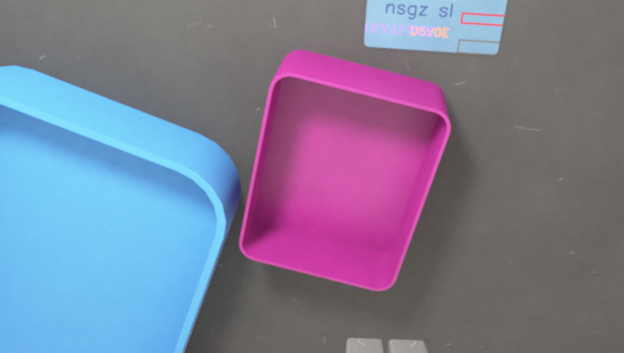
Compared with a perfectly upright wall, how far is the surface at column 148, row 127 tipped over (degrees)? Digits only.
0
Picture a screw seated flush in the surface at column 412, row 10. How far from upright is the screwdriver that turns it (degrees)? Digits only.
0
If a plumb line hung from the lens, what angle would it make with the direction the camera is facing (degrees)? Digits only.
29
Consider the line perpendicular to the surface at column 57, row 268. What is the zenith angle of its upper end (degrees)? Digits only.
0
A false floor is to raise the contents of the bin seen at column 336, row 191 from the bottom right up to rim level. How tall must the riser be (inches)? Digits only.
1.8
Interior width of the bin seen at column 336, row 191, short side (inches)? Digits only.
4.3
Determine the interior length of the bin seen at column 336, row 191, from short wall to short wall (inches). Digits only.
5.5
